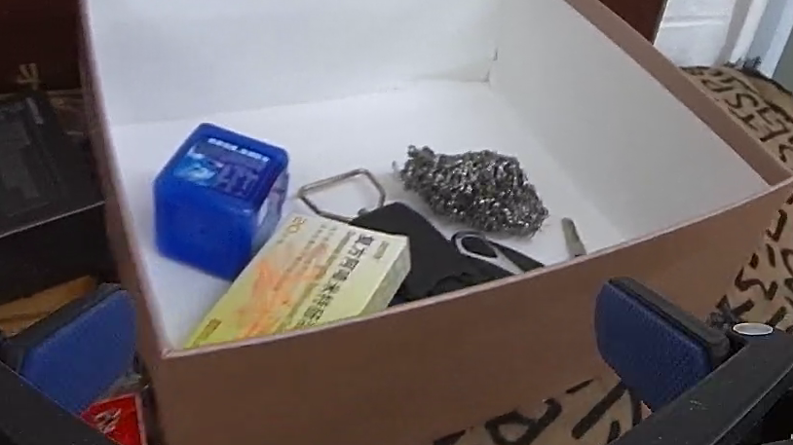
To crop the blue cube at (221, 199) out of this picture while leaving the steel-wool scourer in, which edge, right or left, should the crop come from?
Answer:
Left.
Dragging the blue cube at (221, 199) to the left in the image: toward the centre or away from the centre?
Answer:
Away from the centre.
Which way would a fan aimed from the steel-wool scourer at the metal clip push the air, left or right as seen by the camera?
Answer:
Left.
